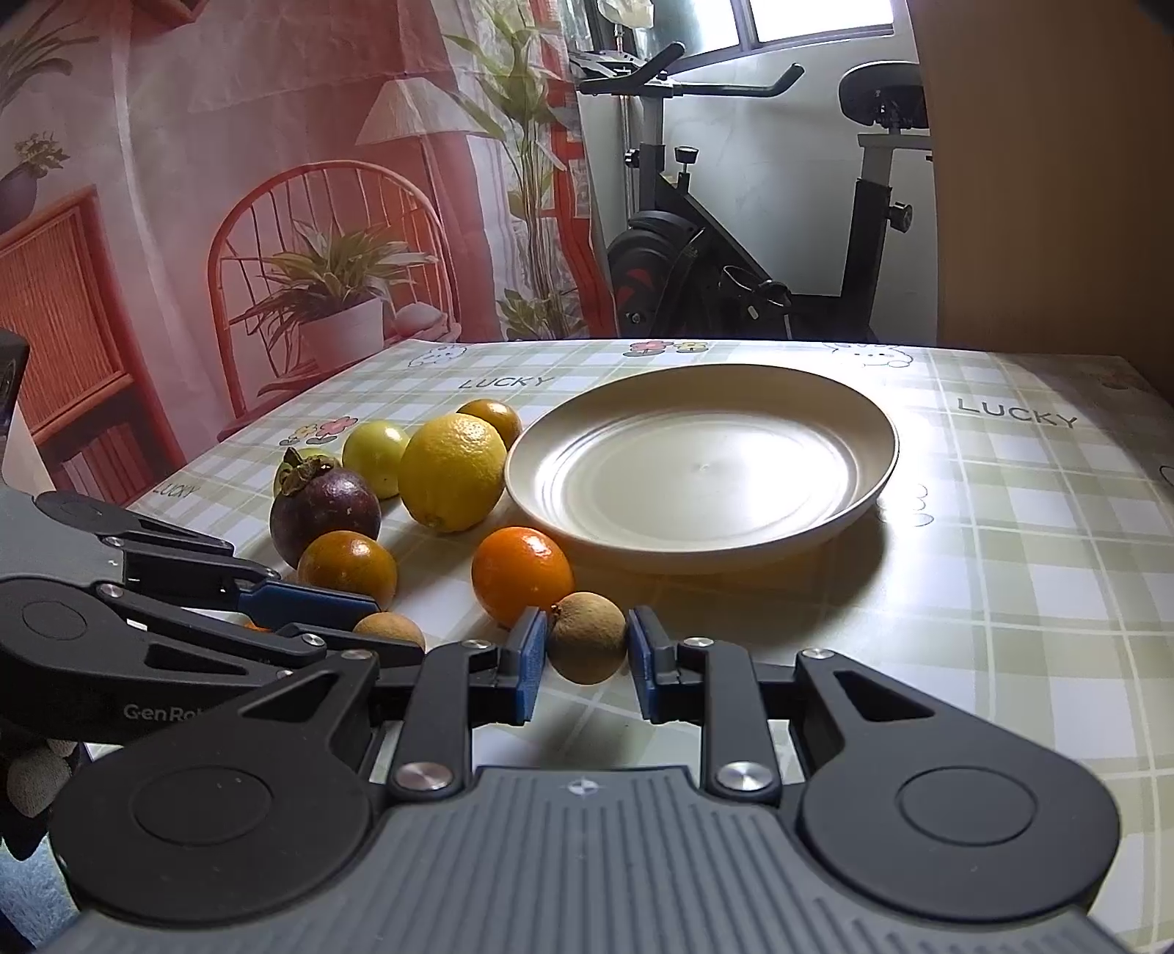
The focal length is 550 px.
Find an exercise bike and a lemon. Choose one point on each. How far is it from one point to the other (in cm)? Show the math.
Exercise bike: at (682, 276), depth ≈ 117.3 cm
Lemon: at (454, 461), depth ≈ 25.1 cm
Gap in the image plane ≈ 54.4 cm
Depth gap = 117.3 − 25.1 = 92.2 cm
Straight-line distance = √(gap in the image plane² + depth gap²) = √(54.4² + 92.2²) = 107.1 cm
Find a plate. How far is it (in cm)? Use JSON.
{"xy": [698, 468], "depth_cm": 28.1}
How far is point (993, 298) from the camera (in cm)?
43.1
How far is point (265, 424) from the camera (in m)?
0.530
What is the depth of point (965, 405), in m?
0.296
